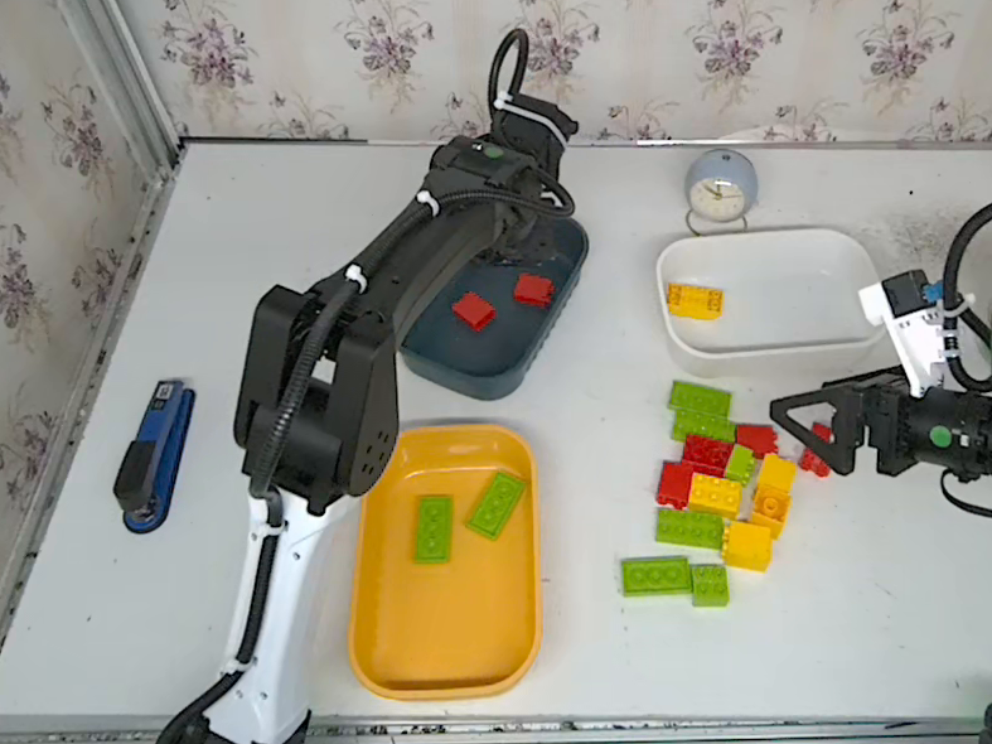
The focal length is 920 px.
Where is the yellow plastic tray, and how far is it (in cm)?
(448, 526), 91.0 cm
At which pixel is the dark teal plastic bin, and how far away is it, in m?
(493, 329), 1.052 m
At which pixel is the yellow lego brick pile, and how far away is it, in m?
(746, 545), 0.865 m
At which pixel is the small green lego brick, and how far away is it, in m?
(712, 583), 0.851 m
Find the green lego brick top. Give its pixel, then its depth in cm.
(693, 410), 98.0 cm
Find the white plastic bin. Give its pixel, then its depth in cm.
(753, 303), 109.0 cm
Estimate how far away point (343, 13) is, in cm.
115.3
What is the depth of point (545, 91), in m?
1.23
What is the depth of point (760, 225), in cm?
116.0
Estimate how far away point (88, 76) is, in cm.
110.6
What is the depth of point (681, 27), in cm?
117.7
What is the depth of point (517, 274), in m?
1.07
